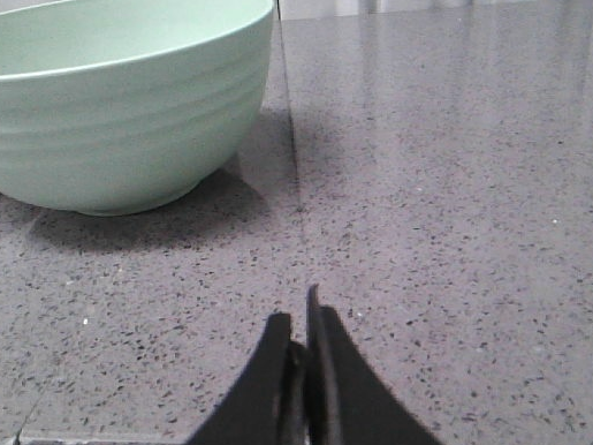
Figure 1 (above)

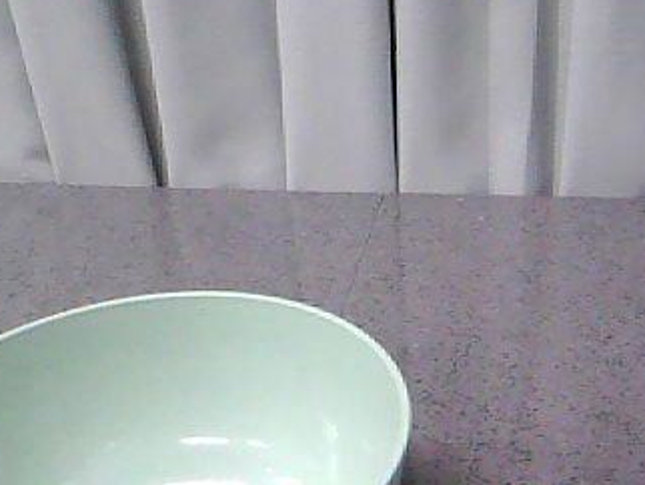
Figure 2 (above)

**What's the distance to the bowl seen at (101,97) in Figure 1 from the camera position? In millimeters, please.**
230 mm.

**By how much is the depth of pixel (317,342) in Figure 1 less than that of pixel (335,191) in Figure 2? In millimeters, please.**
704 mm.

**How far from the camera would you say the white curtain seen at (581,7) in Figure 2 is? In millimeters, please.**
687 mm.

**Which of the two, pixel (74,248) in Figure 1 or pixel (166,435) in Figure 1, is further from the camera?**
Pixel (74,248) in Figure 1.

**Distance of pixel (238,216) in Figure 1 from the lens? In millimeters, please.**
305 mm.

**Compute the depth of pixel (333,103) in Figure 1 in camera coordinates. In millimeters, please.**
443 mm.

